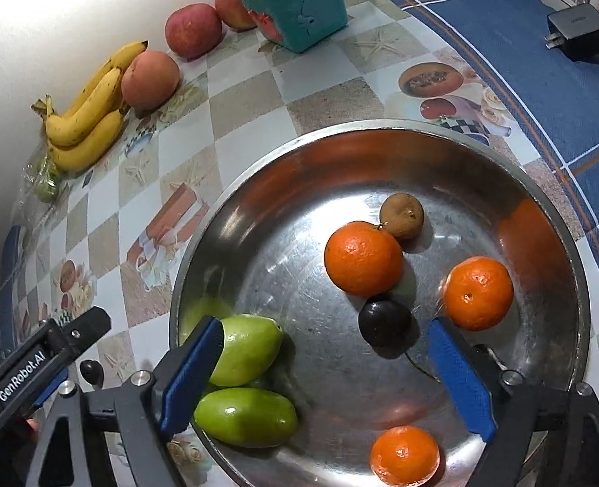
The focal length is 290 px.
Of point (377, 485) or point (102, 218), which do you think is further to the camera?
point (102, 218)

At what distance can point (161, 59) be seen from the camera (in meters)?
0.238

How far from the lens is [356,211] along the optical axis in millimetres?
168

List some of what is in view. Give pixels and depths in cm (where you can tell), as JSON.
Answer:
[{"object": "black charger", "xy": [577, 30]}, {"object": "teal plastic box", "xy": [299, 12], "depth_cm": 18.3}]

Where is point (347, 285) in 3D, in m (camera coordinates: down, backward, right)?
(0.020, -0.133, 0.023)

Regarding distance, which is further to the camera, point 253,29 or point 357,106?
point 253,29

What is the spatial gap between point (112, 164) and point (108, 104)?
0.259ft

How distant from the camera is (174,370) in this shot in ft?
0.252

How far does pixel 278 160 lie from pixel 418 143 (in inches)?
3.13

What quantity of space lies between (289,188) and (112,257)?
199mm

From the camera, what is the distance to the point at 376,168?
15.9cm

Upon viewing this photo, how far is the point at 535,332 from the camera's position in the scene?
0.110 m

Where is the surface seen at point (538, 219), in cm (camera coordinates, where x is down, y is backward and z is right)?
(-1.2, -10.6, 12.0)

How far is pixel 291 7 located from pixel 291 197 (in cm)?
16.4

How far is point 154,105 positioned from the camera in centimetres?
27.0

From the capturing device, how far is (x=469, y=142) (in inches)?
4.84

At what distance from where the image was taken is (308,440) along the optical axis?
14.4 centimetres

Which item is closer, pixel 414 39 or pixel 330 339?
pixel 330 339
